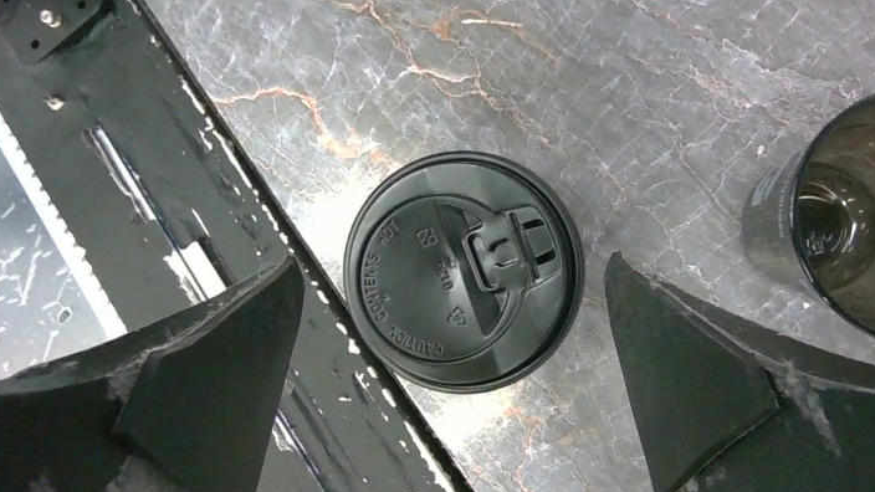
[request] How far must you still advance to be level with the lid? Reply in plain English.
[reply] Roughly 2.7 centimeters ahead of the tips.
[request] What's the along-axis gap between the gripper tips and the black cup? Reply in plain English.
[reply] 7.8 centimeters.
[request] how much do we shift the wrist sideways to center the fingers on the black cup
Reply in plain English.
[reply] 19.8 centimeters right to line up with the black cup.
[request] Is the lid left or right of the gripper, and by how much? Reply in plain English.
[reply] Should be 0.3 centimeters right.
